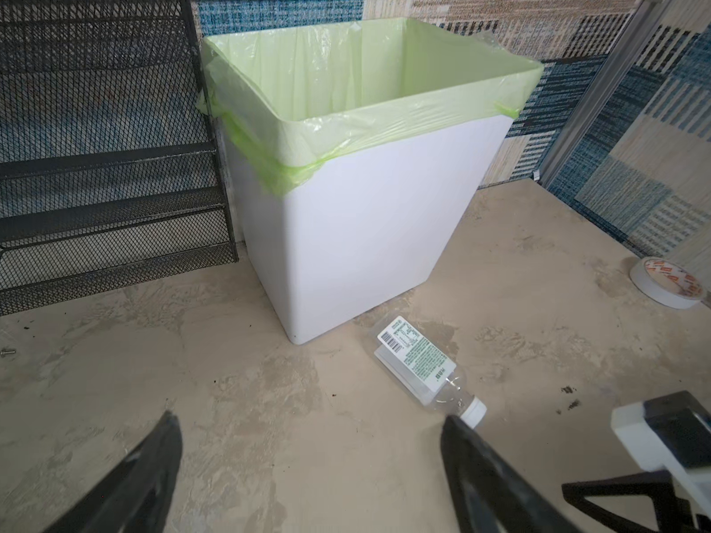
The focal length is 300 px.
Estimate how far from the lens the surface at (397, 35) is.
Estimated at 421 millimeters.
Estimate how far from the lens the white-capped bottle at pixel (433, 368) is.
Estimated at 400 millimeters.
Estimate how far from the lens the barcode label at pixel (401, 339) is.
Estimated at 421 millimeters.
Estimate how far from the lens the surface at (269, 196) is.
Estimated at 268 millimeters.
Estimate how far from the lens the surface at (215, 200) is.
Estimated at 462 millimeters.
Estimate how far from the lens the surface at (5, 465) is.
Estimated at 283 millimeters.
